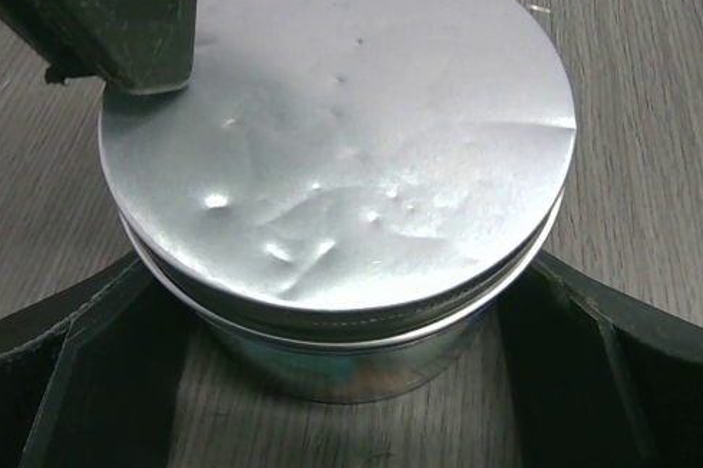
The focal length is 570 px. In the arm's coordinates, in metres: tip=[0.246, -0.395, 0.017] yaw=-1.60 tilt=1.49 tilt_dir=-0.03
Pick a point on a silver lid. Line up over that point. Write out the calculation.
Silver lid: pixel (360, 151)
Spot straight below the gripper: (347, 245)
Offset right in the image ≈ 0.005 m
Offset up in the image ≈ -0.017 m (as if seen from straight overhead; perspective puts the point's pixel above the landing spot)
Image right, in the arm's axes = (cos(yaw), sin(yaw)) = (cos(-1.60), sin(-1.60)) = (-0.029, -1.000)
Image up, in the arm's axes = (-sin(yaw), cos(yaw)) = (1.000, -0.029)
Move = offset right * image right + offset up * image up = 0.005 * (-0.029, -1.000) + (-0.017) * (1.000, -0.029) = (-0.017, -0.005) m
New position = tip + move = (0.246, -0.395) + (-0.017, -0.005) = (0.229, -0.400) m
Length of the move = sqrt((-0.017)^2 + (-0.005)^2) = 0.018 m
Lined up before the move (within 0.02 m)? 0.018 < 0.02, so yes
